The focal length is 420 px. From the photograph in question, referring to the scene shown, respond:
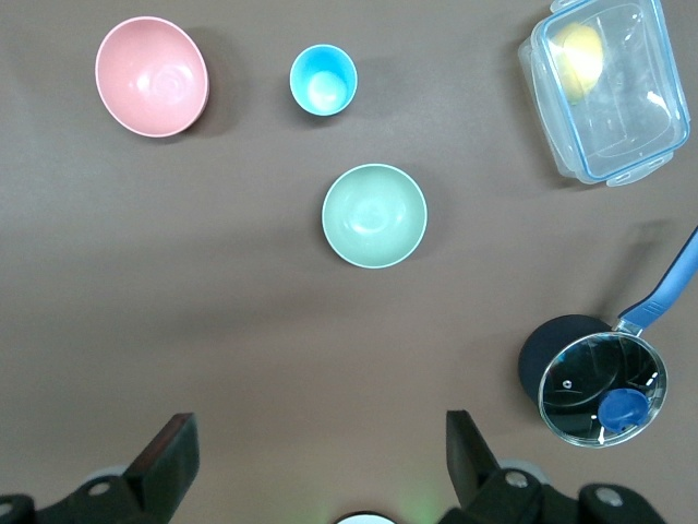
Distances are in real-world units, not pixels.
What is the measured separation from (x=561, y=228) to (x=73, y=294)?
2.357ft

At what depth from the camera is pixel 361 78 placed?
55.1cm

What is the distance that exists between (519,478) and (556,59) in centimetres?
52.4

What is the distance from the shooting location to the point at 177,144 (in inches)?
22.53

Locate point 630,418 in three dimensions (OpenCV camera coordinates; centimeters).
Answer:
(35.1, 19.5, 52.6)

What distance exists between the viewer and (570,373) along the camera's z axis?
55.7 centimetres

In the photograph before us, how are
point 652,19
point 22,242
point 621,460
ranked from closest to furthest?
point 652,19 < point 22,242 < point 621,460

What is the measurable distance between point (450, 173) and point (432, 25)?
7.40 inches

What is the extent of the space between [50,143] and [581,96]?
0.704 metres

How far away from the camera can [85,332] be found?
2.082ft

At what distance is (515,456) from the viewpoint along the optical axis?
0.682 meters

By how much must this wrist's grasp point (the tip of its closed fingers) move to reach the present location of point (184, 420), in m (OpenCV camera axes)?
(-0.045, -0.007, -0.023)

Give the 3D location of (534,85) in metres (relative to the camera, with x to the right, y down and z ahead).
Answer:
(0.229, -0.223, 0.524)

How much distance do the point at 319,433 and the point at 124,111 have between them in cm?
53.8

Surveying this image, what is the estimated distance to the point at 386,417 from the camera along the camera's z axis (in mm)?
665

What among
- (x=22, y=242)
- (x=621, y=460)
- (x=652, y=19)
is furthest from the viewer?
(x=621, y=460)

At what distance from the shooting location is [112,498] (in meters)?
0.099

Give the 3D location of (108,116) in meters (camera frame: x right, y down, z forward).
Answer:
(-0.328, -0.199, 0.564)

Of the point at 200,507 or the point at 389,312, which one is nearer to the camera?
the point at 389,312

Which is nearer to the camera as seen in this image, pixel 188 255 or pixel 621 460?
pixel 188 255

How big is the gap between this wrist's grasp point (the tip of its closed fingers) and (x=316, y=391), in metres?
0.512

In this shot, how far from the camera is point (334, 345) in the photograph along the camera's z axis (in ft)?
2.094

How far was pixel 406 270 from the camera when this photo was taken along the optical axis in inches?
24.13

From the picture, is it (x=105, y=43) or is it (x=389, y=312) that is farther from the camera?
(x=389, y=312)

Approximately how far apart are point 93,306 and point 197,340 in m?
0.163

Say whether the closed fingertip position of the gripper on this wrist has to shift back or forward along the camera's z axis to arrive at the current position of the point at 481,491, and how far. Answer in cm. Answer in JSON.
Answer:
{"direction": "back", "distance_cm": 5.9}

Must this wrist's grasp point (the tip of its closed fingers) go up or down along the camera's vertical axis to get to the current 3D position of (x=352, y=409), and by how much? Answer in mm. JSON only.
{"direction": "down", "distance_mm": 170}
